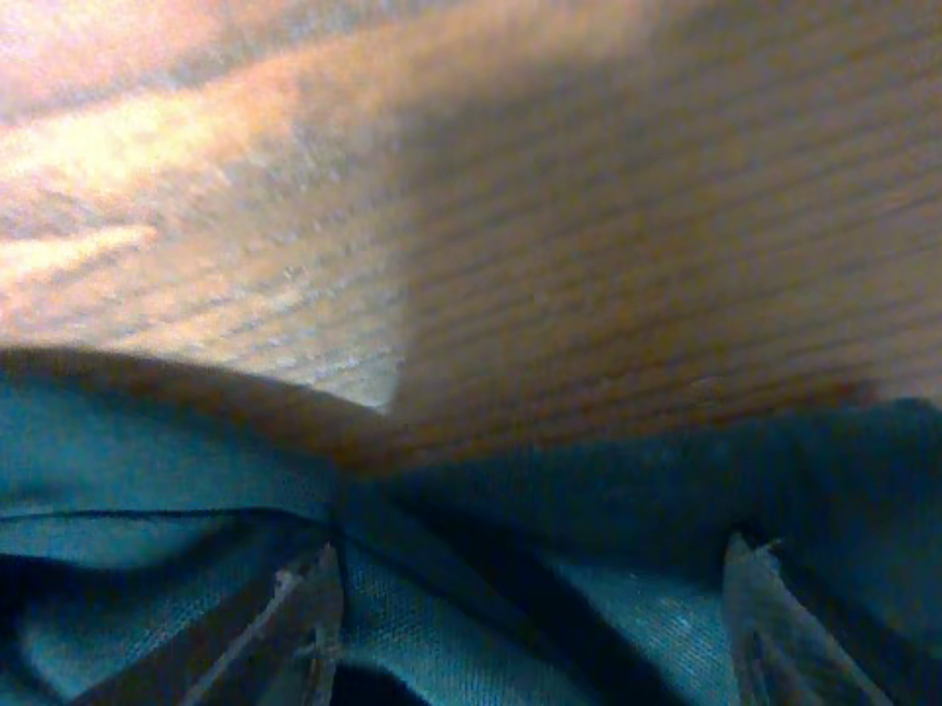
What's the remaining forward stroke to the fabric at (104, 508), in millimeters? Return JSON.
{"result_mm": 13}

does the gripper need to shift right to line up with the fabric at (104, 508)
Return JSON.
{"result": false}

